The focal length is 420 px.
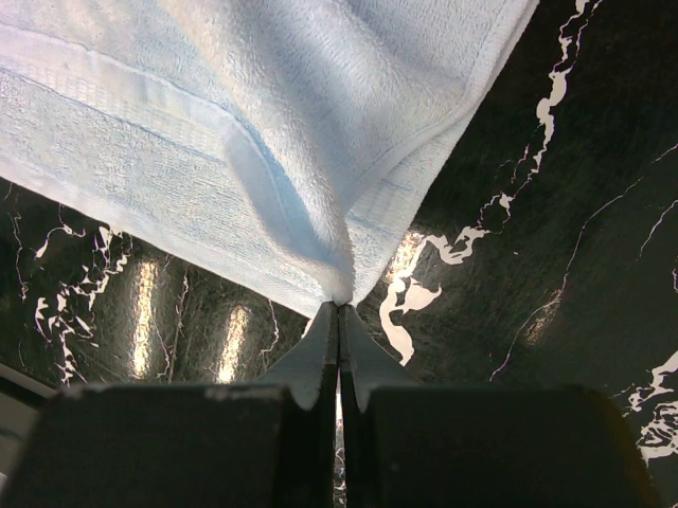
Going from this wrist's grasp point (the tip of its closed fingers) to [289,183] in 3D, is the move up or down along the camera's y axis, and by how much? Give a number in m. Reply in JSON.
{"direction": "up", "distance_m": 0.051}

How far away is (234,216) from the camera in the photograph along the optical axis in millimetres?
205

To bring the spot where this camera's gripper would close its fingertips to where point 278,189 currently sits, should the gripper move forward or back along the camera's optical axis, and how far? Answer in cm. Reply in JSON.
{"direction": "forward", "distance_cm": 3.2}

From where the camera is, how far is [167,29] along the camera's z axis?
17.3 centimetres

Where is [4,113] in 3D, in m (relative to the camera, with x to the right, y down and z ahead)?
(-0.178, -0.076, 0.216)

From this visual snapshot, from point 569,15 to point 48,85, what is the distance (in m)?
0.23

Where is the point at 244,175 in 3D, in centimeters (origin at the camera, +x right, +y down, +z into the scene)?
(-4.5, -3.8, 18.9)

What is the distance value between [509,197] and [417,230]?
0.04 m

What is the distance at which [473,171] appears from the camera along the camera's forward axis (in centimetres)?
17.0

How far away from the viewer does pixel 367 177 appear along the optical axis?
17.6 centimetres

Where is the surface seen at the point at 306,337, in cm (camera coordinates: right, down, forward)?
(-1.0, 2.1, 10.9)

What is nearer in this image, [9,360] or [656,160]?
[656,160]

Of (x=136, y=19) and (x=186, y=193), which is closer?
(x=136, y=19)

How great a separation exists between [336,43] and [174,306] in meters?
0.17

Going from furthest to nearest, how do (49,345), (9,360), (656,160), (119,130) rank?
1. (9,360)
2. (49,345)
3. (119,130)
4. (656,160)

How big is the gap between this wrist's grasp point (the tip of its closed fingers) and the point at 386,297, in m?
0.06

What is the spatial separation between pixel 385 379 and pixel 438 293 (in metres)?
0.12

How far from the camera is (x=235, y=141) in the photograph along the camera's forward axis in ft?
0.61

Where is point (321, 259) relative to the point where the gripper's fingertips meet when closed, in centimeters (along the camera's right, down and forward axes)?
(-0.7, -1.9, 1.9)

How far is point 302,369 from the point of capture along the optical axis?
0.09 m

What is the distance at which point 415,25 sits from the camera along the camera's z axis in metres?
0.15

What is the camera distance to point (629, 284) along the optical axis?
172 millimetres

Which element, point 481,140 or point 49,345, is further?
point 49,345

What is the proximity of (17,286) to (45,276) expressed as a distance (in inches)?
1.21

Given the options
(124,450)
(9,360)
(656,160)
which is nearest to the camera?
(124,450)

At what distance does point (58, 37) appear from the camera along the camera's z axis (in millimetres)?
190

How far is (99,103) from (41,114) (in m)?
0.04
